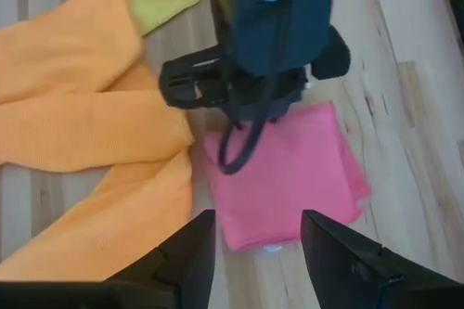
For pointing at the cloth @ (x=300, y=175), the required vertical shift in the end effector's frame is down.
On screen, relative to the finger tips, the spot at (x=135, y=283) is lower.
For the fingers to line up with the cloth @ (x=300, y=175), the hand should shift 7 centimeters right.
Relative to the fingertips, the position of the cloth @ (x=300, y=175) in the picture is higher.
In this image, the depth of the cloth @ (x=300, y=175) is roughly 36 centimeters.
